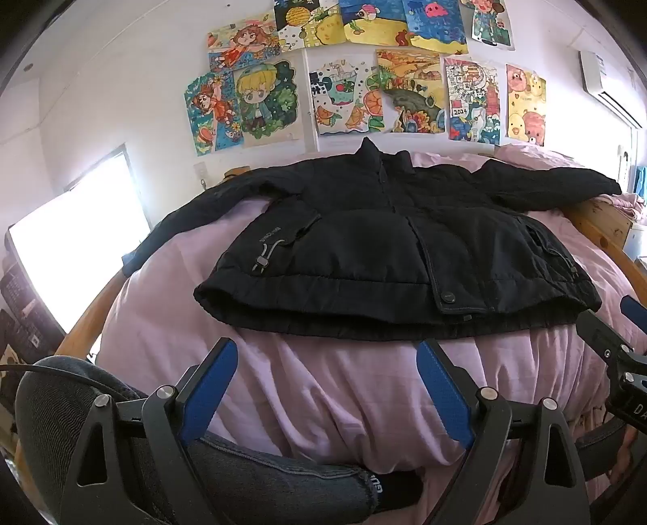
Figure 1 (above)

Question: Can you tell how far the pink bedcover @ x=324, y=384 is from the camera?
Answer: Around 170 millimeters.

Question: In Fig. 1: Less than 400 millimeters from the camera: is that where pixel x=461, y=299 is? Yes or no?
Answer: Yes.

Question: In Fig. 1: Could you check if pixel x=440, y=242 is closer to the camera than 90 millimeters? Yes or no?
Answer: No.

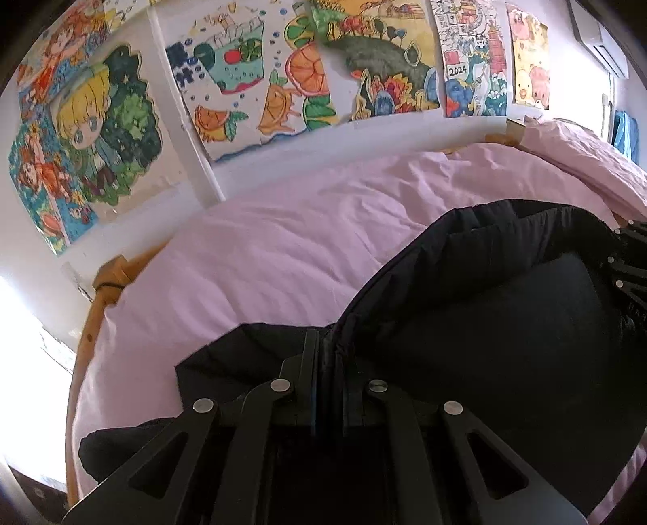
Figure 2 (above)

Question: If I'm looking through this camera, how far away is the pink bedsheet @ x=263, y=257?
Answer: Around 300 millimeters.

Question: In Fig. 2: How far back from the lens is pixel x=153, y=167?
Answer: Around 369 millimeters.

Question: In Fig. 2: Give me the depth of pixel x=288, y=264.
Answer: Around 300 millimeters.

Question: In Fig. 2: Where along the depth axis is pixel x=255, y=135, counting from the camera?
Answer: Around 394 millimeters.

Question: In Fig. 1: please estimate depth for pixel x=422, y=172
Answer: Around 591 millimeters.

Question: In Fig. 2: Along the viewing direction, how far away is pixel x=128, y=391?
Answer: Around 180 millimeters.

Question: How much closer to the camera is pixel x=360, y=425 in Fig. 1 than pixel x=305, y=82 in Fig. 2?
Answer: 192 millimeters.

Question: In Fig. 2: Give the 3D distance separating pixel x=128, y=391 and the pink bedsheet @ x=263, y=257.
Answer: Around 232 millimeters.

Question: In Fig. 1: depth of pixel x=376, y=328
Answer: Around 184 millimeters.

